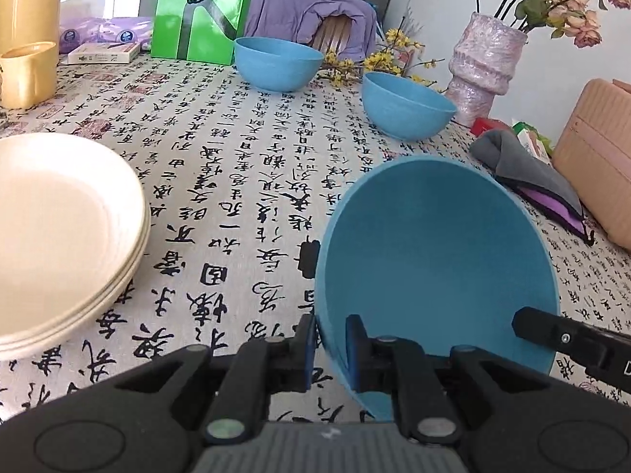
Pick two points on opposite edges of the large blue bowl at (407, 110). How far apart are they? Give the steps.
Physical size: about 12.5 cm
Edge pixels: (362, 91), (445, 127)
Size in pixels = sqrt((445 - 362)^2 + (127 - 91)^2) = 90 px
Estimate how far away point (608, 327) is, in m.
0.296
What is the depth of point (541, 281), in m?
0.185
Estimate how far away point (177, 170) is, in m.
0.306
